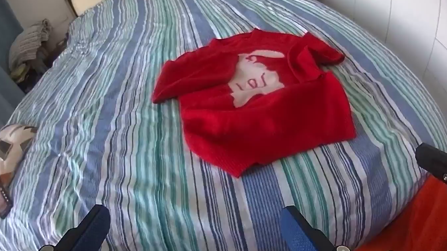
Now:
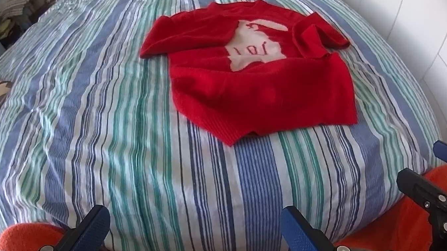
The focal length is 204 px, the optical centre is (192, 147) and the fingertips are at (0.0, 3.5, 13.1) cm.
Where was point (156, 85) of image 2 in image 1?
[170, 128]
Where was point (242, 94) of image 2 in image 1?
[245, 128]
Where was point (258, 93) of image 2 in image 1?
[259, 125]
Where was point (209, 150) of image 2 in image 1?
[220, 183]
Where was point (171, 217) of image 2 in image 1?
[191, 243]
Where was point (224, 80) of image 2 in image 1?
[228, 118]
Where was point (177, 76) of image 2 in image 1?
[187, 119]
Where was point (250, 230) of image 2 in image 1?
[262, 249]
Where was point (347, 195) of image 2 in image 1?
[351, 207]
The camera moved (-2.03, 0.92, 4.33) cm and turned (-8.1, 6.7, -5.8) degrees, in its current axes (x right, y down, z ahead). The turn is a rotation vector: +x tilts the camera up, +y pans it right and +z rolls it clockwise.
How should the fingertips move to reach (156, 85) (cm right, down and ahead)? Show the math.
Same point in image 1: (170, 128)
Lens distortion: small
Corrected for the turn = (170, 128) rotated by (8.1, -6.7, 5.8) degrees = (148, 94)
Shift in y = 94 - 85 = 9 px, too small to triangulate
Estimated depth ≈ 34.5 cm
Right of the camera ≈ -6.3 cm
Down from the camera ≈ -10.9 cm
From the fingertips = (right, down, depth) - fingertips = (-6.3, -10.9, 34.5) - (0.0, 3.5, 13.1) = (-6.3, -14.4, 21.4) cm
Is that point where the fingertips would close? no
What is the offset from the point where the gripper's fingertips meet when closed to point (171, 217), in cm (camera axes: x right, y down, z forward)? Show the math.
Same point in image 1: (191, 243)
Lens distortion: small
Corrected for the turn = (191, 243) rotated by (8.1, -6.7, 5.8) degrees = (160, 209)
Shift in x = 160 - 171 = -11 px
Pixels from centre = 160 - 192 = -32 px
Depth = (focal length · move right - pixels from centre · move ahead) / shift = (204 · (-2.03) - (-32) · 4.33) / (-11) = (-414.12 - (-138.56)) / (-11) = -275.56 / (-11) = 25.1 cm
Right of the camera ≈ -2.7 cm
Down from the camera ≈ 9.0 cm
From the fingertips = (right, down, depth) - fingertips = (-2.7, 9.0, 25.1) - (0.0, 3.5, 13.1) = (-2.7, 5.5, 12.0) cm
Is that point where the fingertips would close? no
